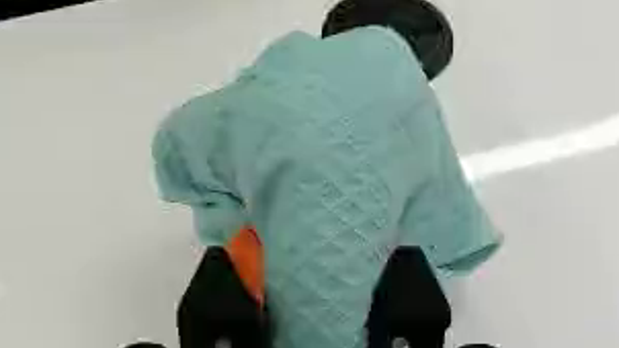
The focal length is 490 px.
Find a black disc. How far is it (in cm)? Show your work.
Location: (404, 13)
Edges: (339, 3), (451, 49)
Span in pixels = sqrt((451 - 339)**2 + (49 - 3)**2) = 121 px
Physical span ~ 8.5 cm
Distance = focal length * physical span / span in pixels = 490 * 8.5 / 121 = 34.4 cm
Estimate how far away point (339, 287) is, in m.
0.116
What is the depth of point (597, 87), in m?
0.320
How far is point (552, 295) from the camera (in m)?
0.258
